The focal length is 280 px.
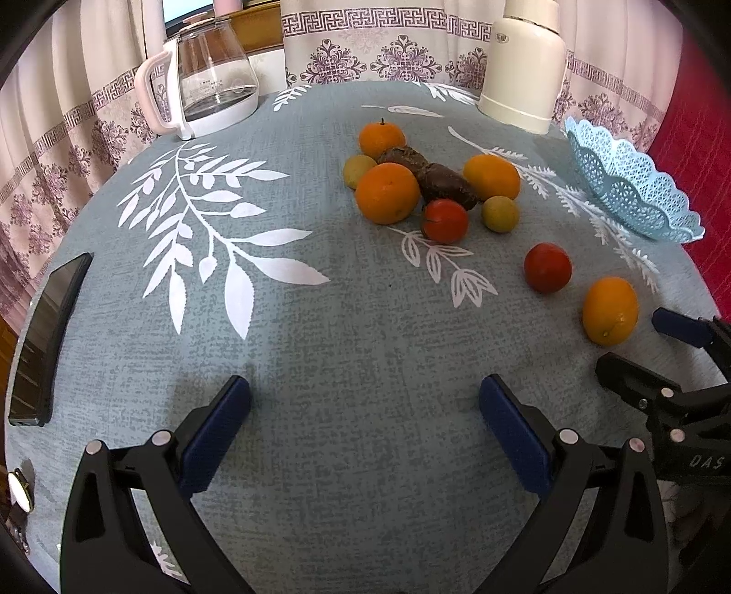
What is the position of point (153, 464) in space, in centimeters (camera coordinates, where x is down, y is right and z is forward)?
(4.3, -5.5, 4.9)

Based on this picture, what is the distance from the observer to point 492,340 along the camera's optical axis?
0.12 metres

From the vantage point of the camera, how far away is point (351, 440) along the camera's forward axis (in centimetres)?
9.9

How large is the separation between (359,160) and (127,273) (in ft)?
0.64

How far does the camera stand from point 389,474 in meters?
0.09

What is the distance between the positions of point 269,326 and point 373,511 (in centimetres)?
9.5

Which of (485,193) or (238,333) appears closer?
(238,333)

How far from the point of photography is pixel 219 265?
0.16 metres

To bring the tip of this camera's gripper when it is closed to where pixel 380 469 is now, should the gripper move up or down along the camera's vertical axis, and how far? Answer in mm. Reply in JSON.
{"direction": "down", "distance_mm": 29}

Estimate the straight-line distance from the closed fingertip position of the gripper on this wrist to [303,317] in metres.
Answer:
0.04

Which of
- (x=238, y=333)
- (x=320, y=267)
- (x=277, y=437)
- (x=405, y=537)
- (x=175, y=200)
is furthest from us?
(x=175, y=200)

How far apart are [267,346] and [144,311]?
9.2 cm

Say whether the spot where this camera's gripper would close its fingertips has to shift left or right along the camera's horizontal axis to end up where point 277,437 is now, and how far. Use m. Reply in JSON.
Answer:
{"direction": "left", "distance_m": 0.034}

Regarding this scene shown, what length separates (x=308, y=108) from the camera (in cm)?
32.7

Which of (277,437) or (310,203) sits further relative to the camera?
(310,203)

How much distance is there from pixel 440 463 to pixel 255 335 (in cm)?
10.1

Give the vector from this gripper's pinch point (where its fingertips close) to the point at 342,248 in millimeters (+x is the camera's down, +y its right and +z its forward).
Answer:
(-64, -12, 31)

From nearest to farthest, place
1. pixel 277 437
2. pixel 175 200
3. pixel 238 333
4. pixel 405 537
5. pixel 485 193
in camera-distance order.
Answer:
pixel 405 537 < pixel 277 437 < pixel 238 333 < pixel 485 193 < pixel 175 200

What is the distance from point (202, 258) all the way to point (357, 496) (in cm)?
16.1

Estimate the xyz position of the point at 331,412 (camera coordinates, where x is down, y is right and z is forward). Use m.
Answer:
(0.046, -0.012, 0.106)

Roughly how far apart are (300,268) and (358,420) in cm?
8.8

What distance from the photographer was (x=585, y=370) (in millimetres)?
109

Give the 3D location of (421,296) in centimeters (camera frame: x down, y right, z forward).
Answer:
(-0.1, 3.0, 14.0)

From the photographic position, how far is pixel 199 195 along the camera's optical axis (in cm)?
20.7

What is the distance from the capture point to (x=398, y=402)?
0.11 meters

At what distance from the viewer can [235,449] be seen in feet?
0.31

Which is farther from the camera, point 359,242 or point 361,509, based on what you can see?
point 359,242
